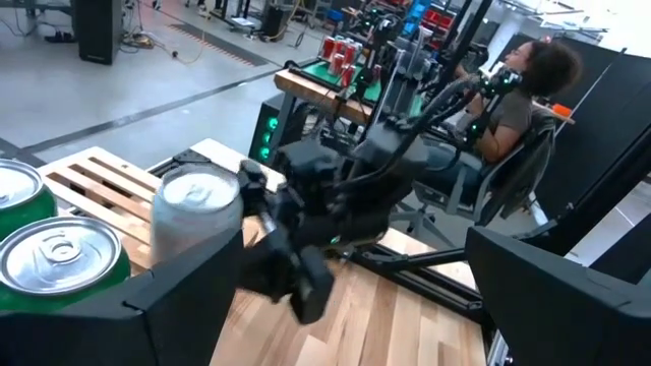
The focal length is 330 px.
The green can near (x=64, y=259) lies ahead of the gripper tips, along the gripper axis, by 5.0 cm.
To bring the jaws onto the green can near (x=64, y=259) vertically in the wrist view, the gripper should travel 3.9 cm down.
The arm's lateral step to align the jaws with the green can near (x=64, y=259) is 14.8 cm to the left.
